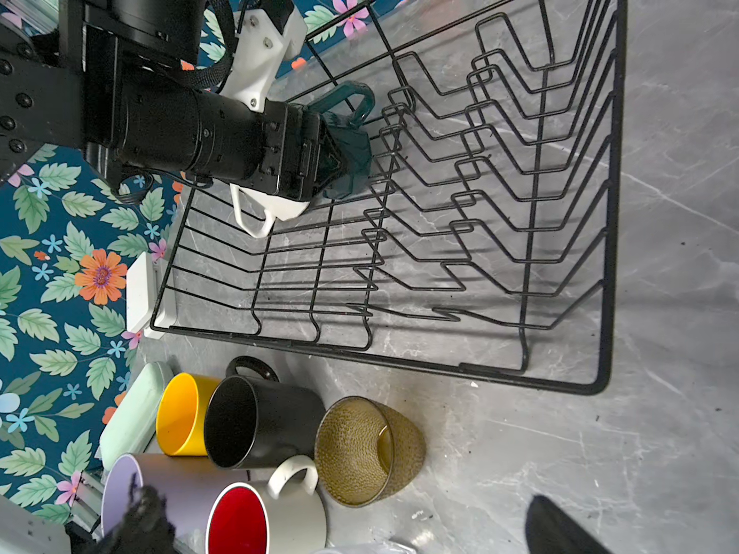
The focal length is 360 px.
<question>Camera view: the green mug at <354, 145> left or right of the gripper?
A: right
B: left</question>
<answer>A</answer>
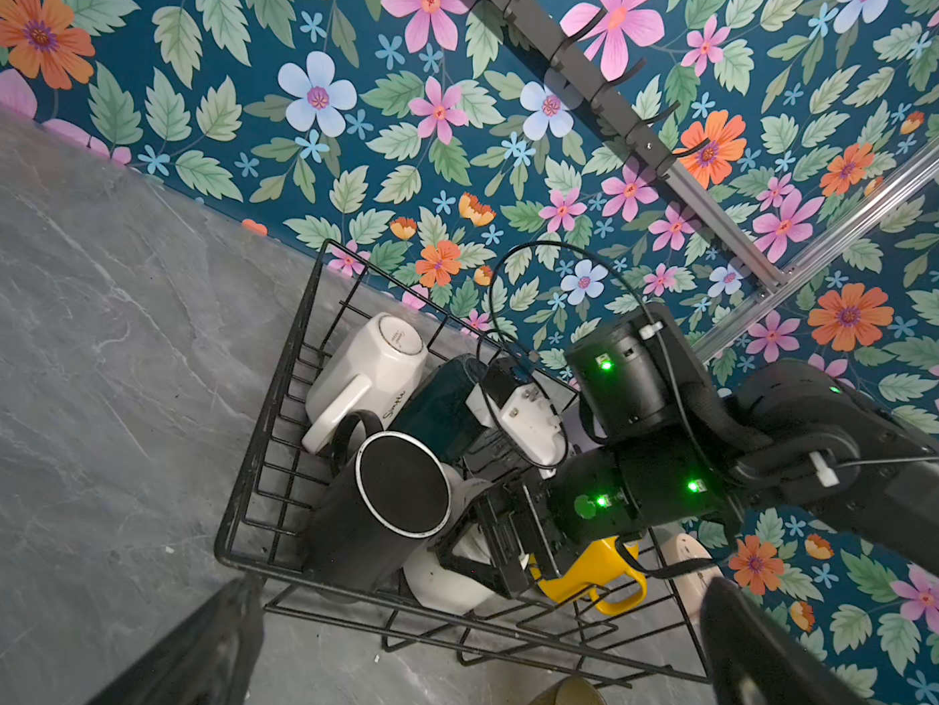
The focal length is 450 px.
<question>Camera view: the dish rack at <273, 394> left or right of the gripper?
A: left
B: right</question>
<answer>A</answer>
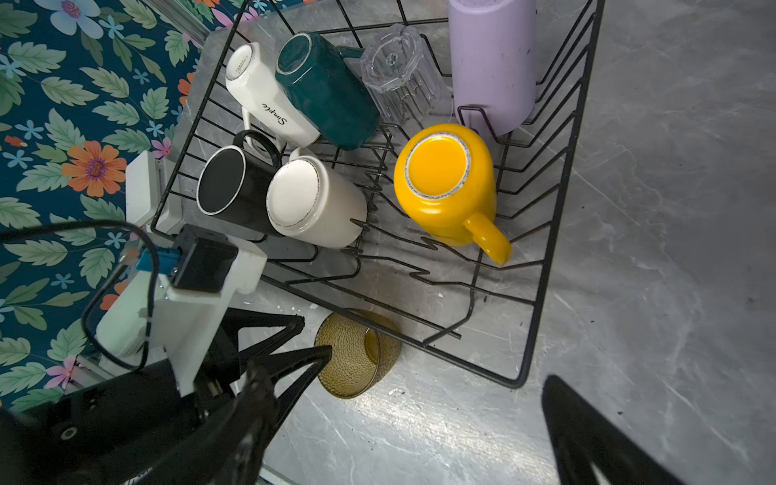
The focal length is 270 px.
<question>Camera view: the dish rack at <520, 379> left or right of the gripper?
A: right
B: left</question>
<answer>A</answer>
